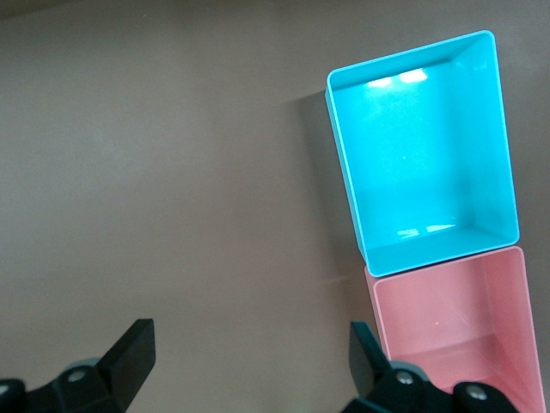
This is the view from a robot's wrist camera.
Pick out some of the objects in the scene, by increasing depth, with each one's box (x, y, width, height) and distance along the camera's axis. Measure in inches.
1. blue plastic bin: [326, 31, 193, 245]; 22.9 in
2. pink plastic bin: [365, 247, 182, 166]; 25.2 in

